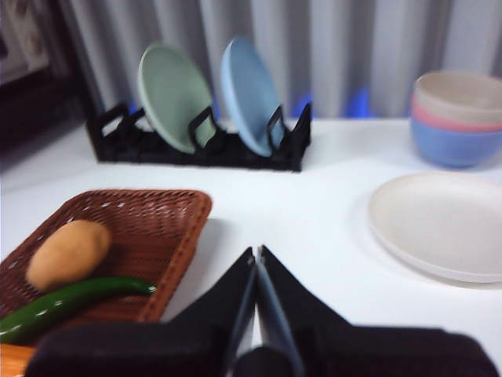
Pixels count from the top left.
Before grasping, the arm should get the dish rack @ column 128, row 144 into the image centre. Should the camera yaw left or right? Answer in JSON.
=> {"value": "left"}
Should a rope on the potato @ column 70, row 254 be pulled rightwards to centre it in the frame? Answer in JSON.
=> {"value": "yes"}
